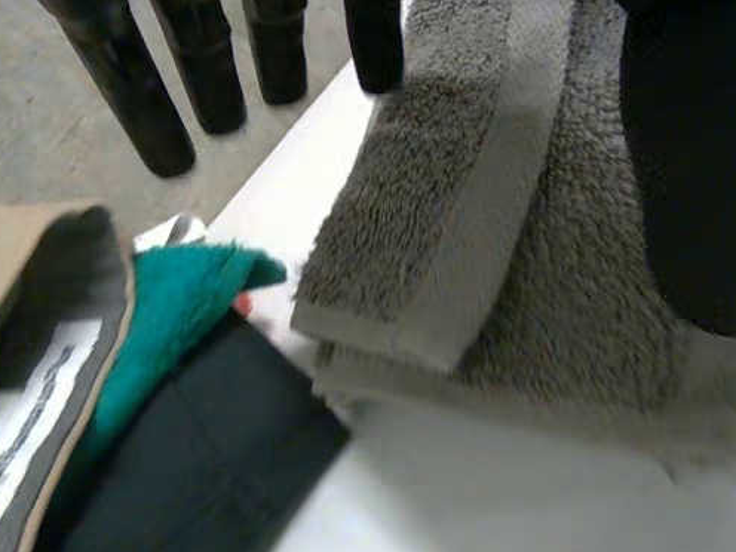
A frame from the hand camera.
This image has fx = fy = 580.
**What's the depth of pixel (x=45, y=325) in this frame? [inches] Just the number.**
7.9

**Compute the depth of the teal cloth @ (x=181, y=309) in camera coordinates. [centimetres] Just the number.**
18.7

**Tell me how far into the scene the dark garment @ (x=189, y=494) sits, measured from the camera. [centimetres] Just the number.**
15.7

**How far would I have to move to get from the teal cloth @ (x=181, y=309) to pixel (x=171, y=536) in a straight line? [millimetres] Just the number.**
68

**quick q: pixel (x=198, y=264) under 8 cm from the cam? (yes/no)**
no

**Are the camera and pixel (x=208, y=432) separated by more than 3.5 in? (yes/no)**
yes

